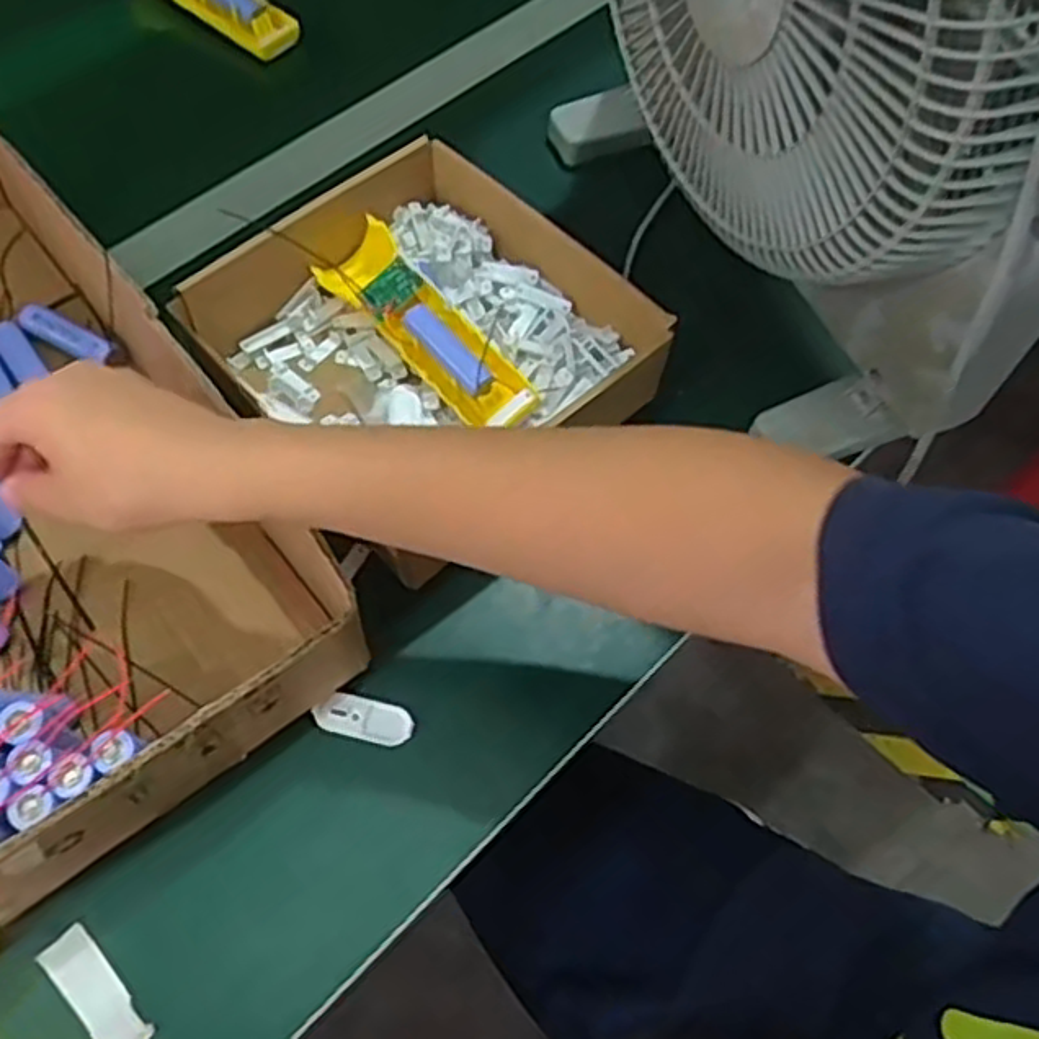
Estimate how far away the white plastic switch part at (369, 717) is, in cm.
48.7
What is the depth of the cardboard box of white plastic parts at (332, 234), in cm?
55.7
